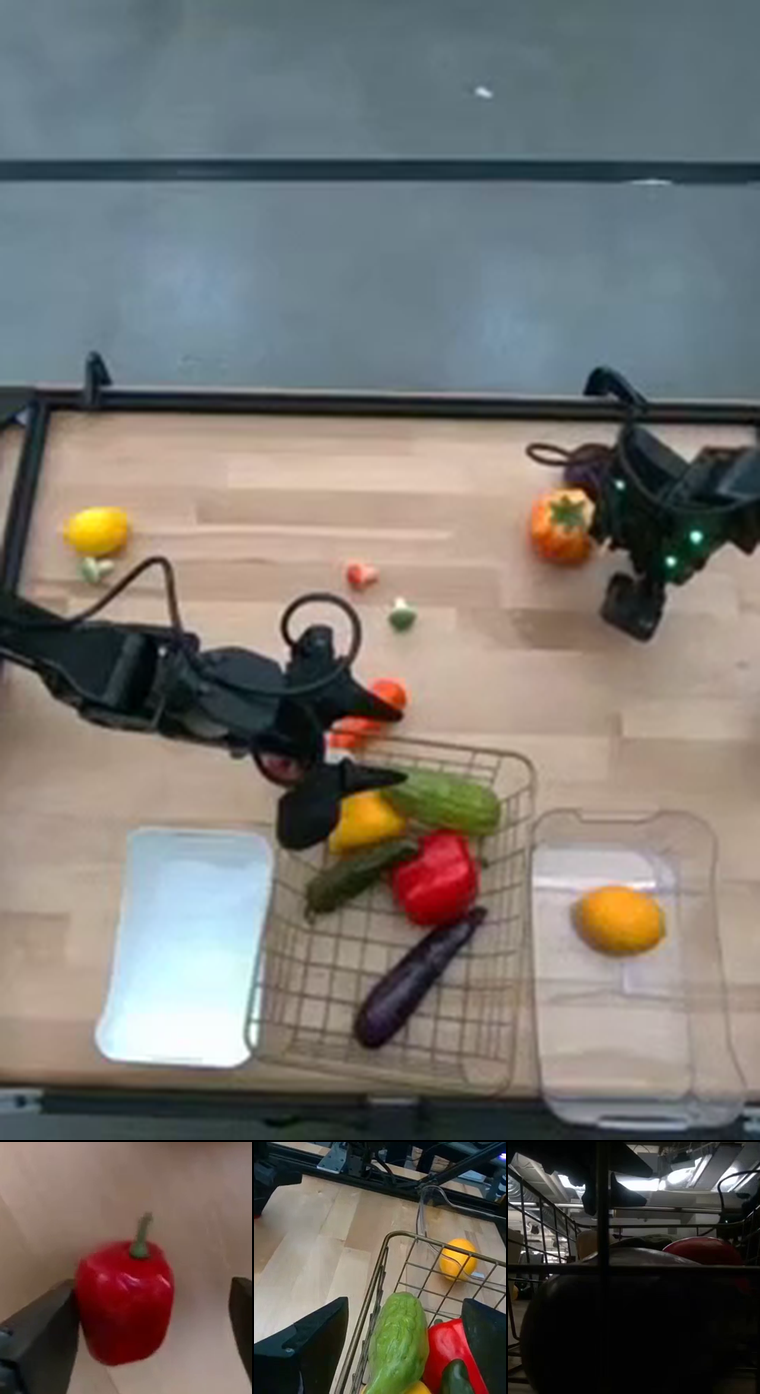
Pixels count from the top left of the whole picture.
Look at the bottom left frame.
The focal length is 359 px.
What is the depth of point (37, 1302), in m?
0.09
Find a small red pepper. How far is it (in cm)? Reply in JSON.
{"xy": [126, 1311], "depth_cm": 9.1}
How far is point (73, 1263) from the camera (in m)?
0.11
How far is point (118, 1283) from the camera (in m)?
0.09
